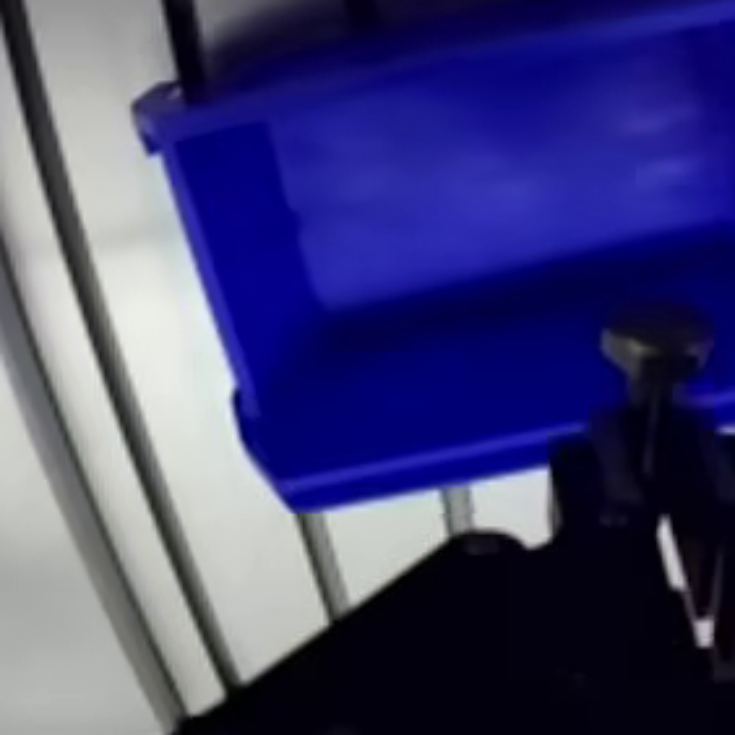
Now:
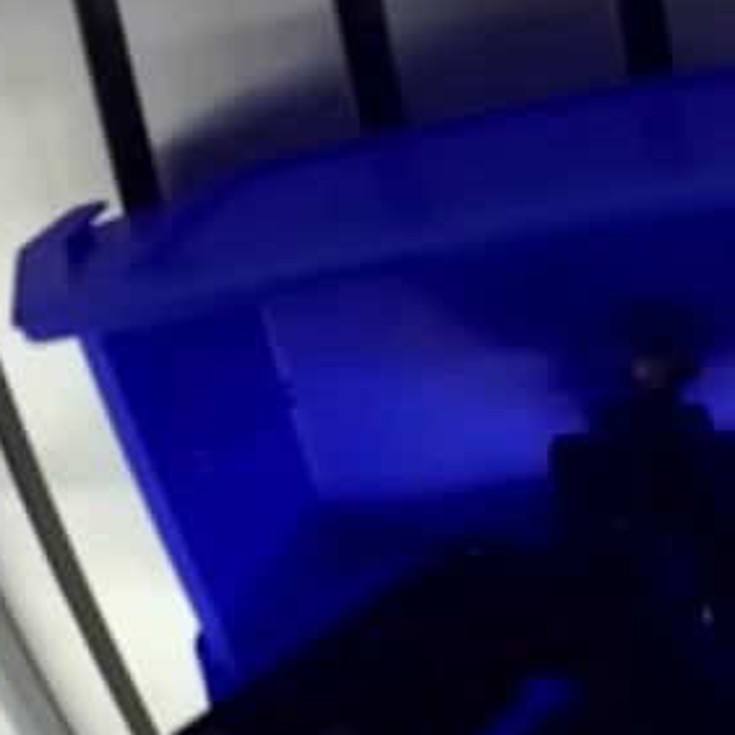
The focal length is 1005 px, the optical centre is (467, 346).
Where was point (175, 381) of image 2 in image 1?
[227, 199]
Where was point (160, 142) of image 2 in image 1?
[207, 39]
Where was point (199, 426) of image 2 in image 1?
[241, 233]
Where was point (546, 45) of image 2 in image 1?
out of view
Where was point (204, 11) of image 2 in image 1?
out of view
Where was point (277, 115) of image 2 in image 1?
[293, 26]
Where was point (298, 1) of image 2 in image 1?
out of view
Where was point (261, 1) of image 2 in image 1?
out of view
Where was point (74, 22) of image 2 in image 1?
out of view
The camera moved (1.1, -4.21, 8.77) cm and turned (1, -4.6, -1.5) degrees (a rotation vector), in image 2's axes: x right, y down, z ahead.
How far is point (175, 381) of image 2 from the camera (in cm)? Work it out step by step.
Same point in image 1: (227, 199)
Lens distortion: too large to triangulate
Estimated depth ≈ 17.6 cm
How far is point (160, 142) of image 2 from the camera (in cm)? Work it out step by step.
Same point in image 1: (207, 39)
Lens distortion: too large to triangulate
Estimated depth ≈ 18.4 cm
